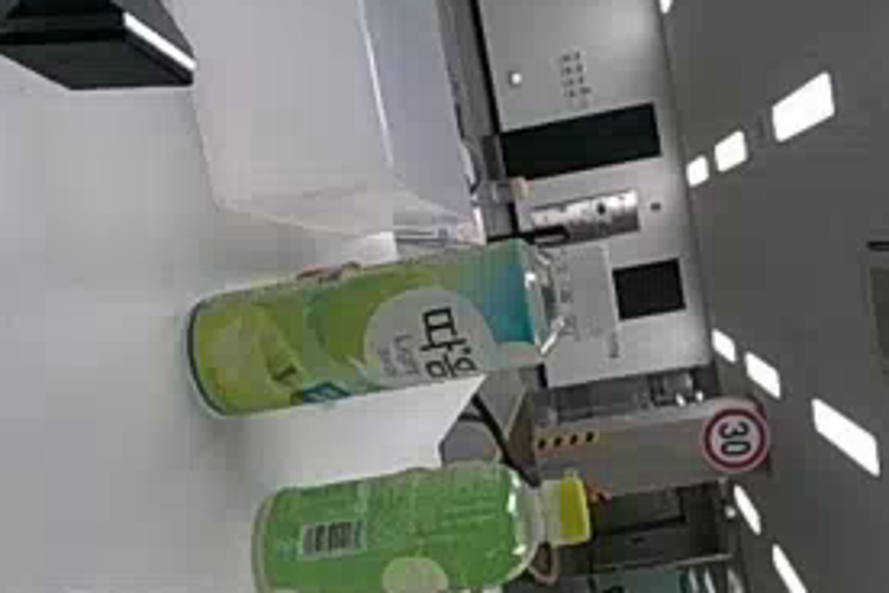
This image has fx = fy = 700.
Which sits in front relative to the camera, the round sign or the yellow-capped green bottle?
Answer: the yellow-capped green bottle
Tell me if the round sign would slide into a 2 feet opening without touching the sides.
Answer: yes
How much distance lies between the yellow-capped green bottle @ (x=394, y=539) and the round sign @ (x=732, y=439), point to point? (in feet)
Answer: about 15.5 feet
